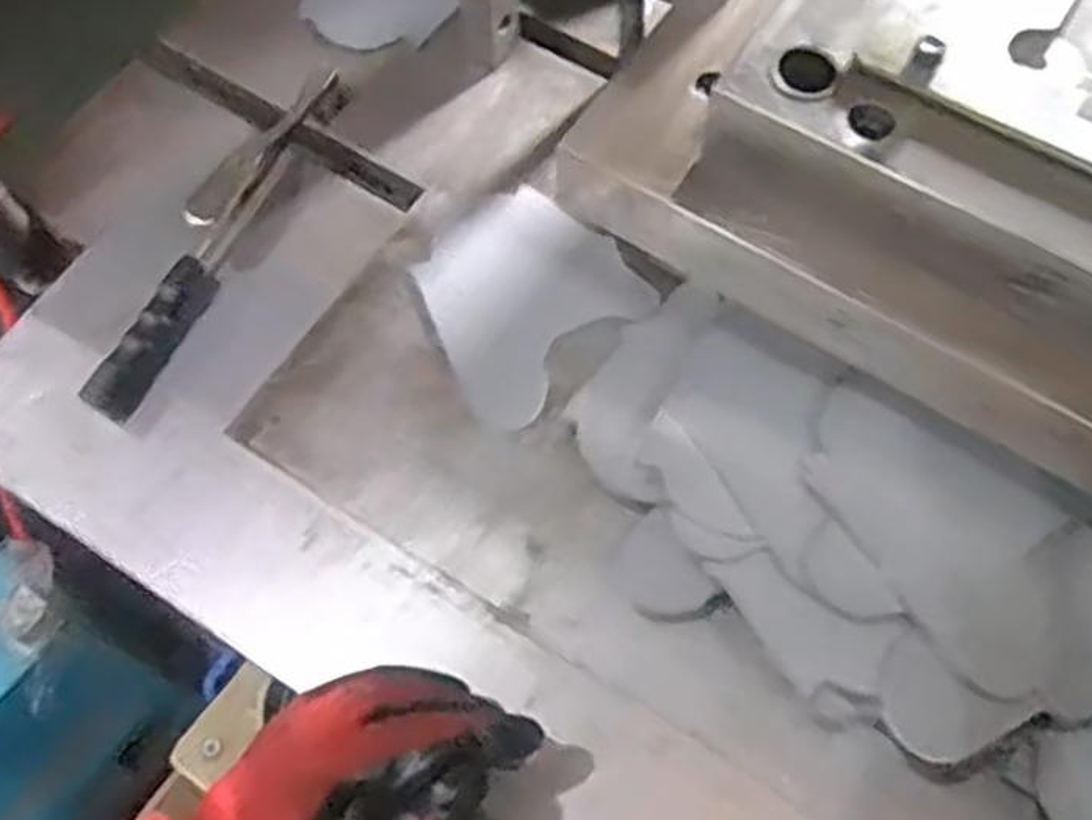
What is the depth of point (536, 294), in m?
0.636
